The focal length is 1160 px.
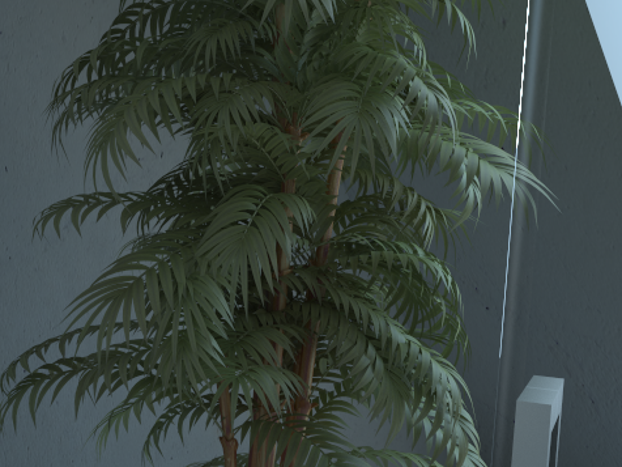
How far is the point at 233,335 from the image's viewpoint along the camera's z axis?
1971 mm

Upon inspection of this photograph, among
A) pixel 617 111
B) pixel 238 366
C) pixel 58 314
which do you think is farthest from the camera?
pixel 58 314

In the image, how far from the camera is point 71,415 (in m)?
3.06

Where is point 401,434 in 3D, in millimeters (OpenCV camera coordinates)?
(297, 661, 3844)

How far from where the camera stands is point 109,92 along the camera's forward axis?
2055 millimetres

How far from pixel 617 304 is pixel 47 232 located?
263cm

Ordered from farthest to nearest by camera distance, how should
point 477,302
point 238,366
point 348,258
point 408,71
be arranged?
point 477,302 → point 348,258 → point 238,366 → point 408,71

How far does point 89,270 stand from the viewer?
3.06 meters

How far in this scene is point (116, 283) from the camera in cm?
177

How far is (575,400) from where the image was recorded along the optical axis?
1.56 feet

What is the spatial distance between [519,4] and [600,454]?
2.30 meters

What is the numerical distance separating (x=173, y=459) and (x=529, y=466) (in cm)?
293

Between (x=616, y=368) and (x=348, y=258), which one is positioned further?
(x=348, y=258)

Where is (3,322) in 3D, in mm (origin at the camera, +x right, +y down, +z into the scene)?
(-780, 225, 2918)

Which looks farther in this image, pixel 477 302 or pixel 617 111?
pixel 477 302

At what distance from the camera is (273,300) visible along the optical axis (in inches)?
81.6

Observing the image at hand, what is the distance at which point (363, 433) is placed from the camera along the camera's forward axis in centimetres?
374

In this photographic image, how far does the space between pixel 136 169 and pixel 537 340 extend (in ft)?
8.93

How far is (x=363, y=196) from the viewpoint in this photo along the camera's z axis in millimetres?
2241

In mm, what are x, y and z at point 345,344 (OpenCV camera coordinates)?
(58, 186, 1952)

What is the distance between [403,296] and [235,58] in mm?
600

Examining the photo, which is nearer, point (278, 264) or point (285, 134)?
point (285, 134)

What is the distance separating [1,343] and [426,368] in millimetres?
1400
